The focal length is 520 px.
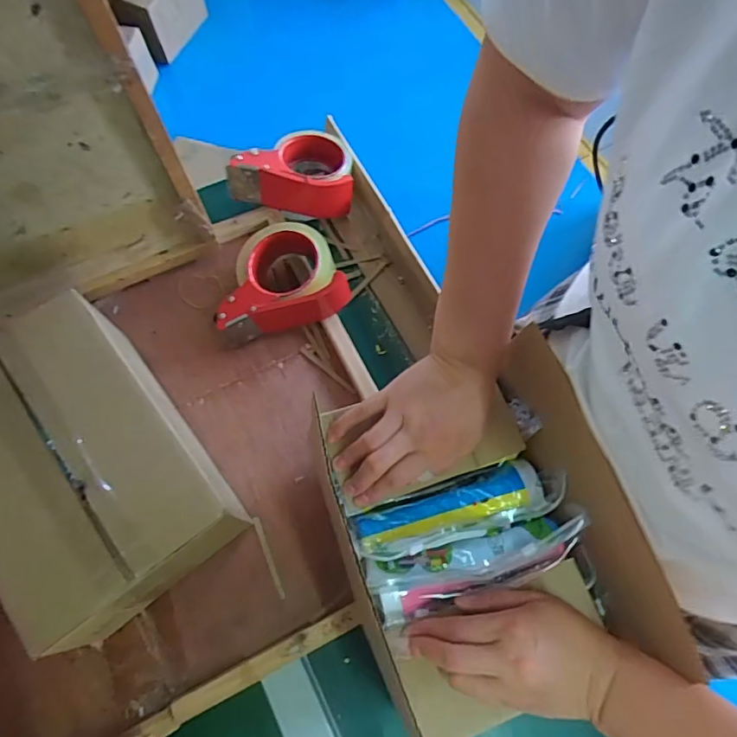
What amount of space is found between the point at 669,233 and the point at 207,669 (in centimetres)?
50.8

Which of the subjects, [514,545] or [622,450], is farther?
[514,545]

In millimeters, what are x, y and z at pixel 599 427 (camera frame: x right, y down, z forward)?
(162, 42, 366)

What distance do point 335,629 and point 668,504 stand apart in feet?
1.024

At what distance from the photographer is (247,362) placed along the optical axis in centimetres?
58.7

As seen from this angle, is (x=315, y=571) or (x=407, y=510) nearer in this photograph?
(x=407, y=510)

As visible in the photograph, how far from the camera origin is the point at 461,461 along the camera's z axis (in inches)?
16.60

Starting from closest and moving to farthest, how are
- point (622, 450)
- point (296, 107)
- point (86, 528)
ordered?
point (622, 450) < point (86, 528) < point (296, 107)

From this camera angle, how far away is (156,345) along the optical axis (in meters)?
0.585

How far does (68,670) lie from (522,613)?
420mm

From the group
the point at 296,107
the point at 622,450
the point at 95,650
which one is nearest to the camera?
the point at 622,450

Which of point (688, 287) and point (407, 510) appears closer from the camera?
point (688, 287)

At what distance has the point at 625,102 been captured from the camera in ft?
0.760

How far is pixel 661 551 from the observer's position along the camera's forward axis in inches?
13.71

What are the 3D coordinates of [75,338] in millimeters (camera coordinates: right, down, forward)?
(-267, -27, 475)

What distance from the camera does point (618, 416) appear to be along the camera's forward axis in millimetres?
337

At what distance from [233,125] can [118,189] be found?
56.83 inches

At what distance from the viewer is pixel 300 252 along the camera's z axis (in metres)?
0.604

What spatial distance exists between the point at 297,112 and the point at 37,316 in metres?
1.520

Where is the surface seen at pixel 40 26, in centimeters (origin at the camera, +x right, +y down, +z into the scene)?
(-23.2, -24.2, 36.9)

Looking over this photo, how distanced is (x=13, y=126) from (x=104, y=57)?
0.094m

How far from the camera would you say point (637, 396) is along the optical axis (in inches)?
11.98

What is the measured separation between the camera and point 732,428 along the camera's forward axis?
0.662ft
